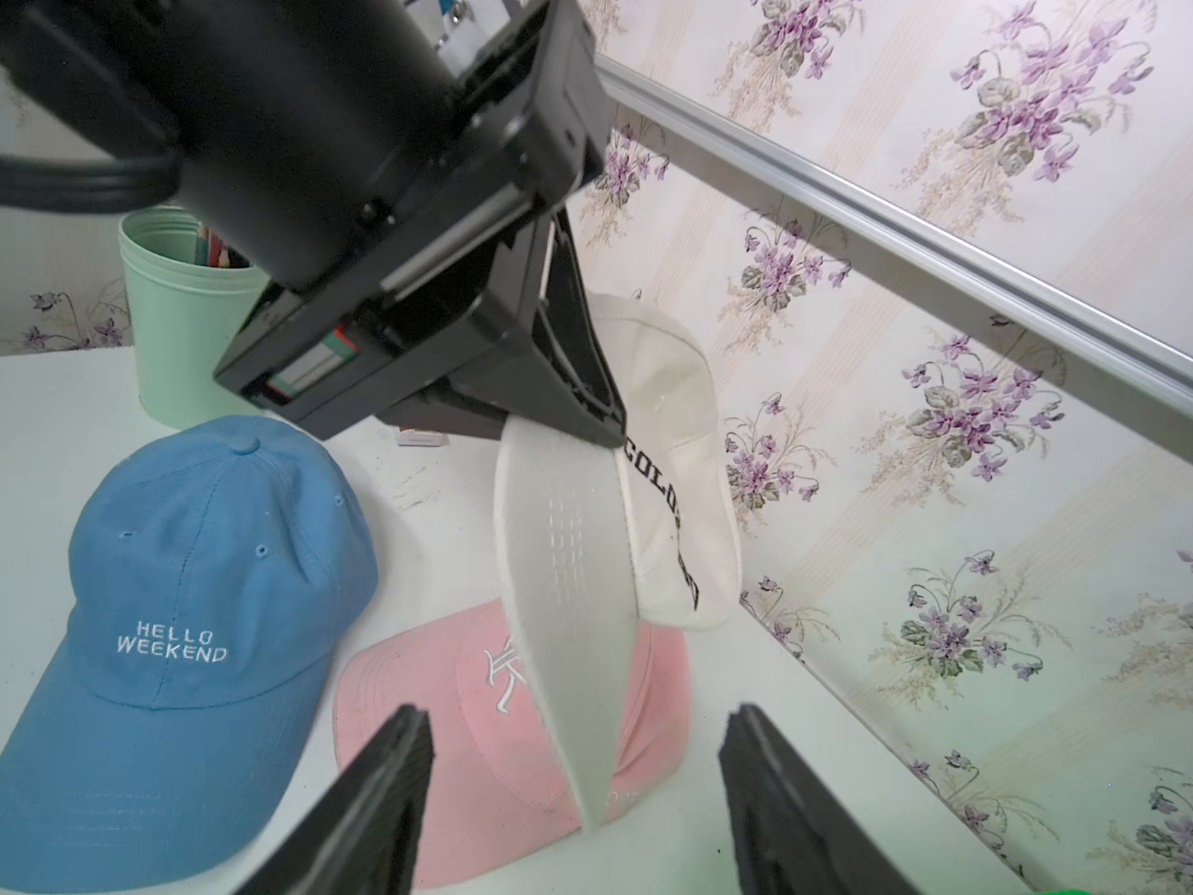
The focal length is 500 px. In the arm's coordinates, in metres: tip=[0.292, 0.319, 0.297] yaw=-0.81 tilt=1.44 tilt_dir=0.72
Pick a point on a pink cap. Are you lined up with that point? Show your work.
Pink cap: pixel (507, 697)
Where the gripper would land if lowered vertically: below the picture
Gap right in the picture ~ 0.037 m
Gap up in the picture ~ 0.132 m
Picture right, in the arm's axes = (cos(yaw), sin(yaw)) = (cos(-0.81), sin(-0.81)) = (0.689, -0.724)
Picture up, in the arm's axes = (-sin(yaw), cos(yaw)) = (0.724, 0.689)
Move = gap right * picture right + gap up * picture up = 0.037 * (0.689, -0.724) + 0.132 * (0.724, 0.689) = (0.121, 0.064) m
Target = tip + move = (0.292, 0.319) + (0.121, 0.064) = (0.413, 0.383) m
Distance to move = sqrt(0.121**2 + 0.064**2) = 0.137 m
Lined up (within 0.02 m)? 0.137 >= 0.02, so no
